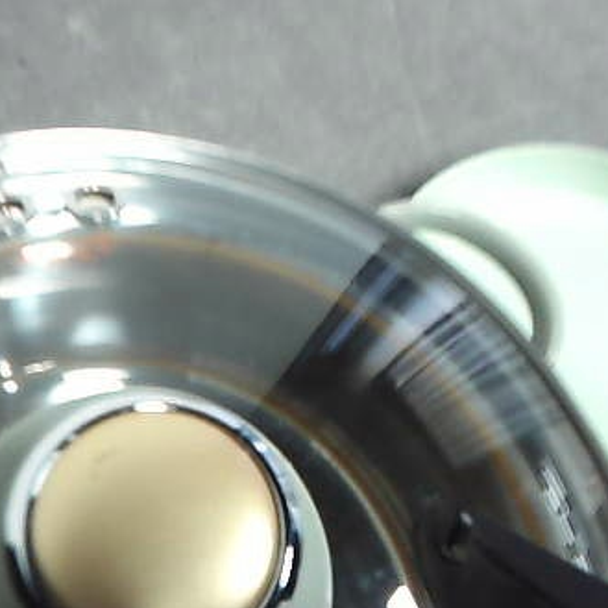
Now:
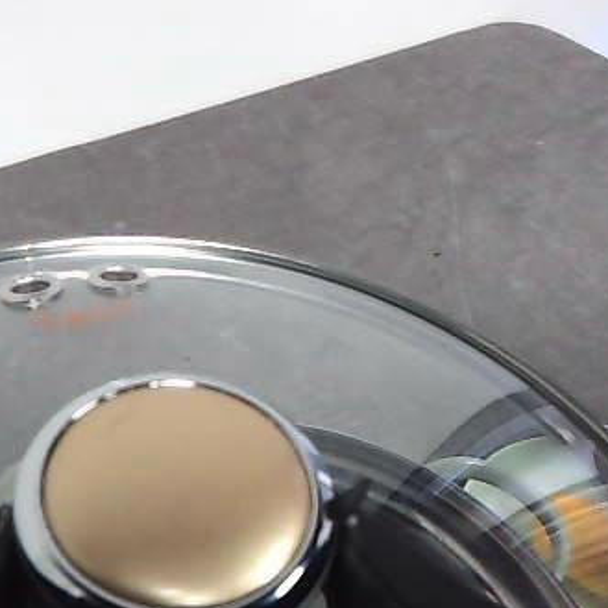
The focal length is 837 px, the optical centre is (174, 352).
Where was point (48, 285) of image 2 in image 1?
moved
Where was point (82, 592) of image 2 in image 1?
moved
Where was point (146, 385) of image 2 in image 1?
moved
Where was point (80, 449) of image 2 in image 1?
moved
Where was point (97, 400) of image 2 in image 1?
moved
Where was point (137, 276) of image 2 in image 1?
moved
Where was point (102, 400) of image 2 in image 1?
moved
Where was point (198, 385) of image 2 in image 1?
moved
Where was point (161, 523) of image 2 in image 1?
moved
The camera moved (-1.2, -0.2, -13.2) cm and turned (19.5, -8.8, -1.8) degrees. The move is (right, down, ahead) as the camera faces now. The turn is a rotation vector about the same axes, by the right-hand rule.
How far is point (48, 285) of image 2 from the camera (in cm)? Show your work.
Match in image 1: it moved, so can't triangulate
Depth ~ 20.7 cm
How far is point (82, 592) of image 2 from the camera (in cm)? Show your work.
Match in image 1: it moved, so can't triangulate
Depth ~ 10.2 cm
